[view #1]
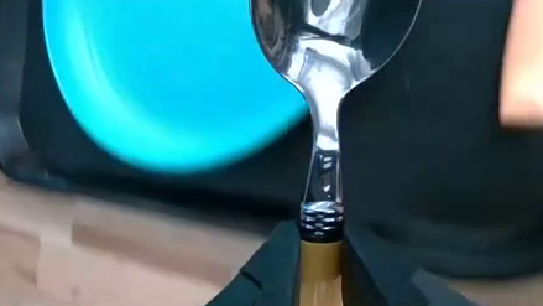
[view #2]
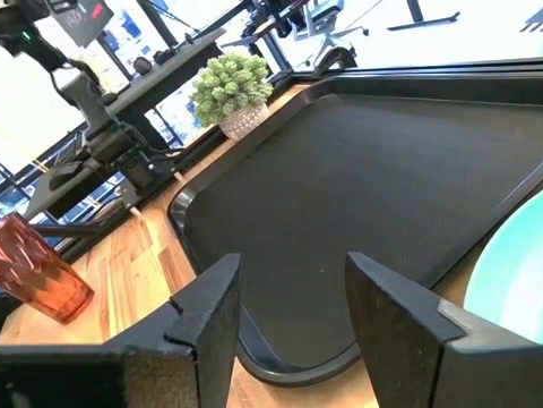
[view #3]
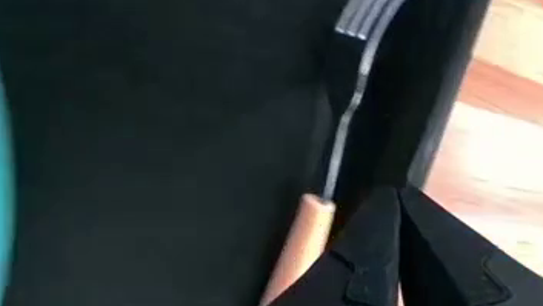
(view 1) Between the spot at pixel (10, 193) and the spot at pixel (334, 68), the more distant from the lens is the spot at pixel (10, 193).
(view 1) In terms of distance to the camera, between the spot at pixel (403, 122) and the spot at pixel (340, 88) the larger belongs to the spot at pixel (403, 122).
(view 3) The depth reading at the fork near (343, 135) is 163 mm.
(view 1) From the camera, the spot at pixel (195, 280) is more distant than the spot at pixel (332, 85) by 172 mm.
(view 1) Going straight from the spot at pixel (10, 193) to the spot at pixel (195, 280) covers 219 mm.
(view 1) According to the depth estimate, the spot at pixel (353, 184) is 221 mm from the camera.
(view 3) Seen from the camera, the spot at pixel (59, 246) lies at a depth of 152 mm.
